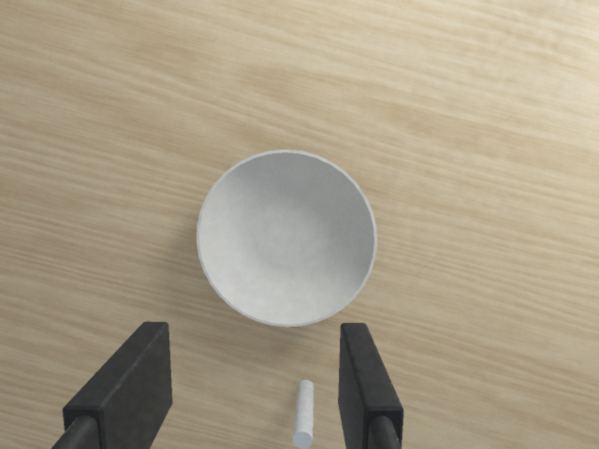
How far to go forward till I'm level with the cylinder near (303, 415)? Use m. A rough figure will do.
0.27 m

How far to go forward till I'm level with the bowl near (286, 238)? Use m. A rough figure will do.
0.33 m

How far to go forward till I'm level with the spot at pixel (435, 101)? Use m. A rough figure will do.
0.32 m

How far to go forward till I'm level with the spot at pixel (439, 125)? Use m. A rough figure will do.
0.32 m

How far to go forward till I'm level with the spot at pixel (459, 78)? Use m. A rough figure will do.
0.32 m

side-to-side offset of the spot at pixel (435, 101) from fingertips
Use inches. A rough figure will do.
6 in to the right

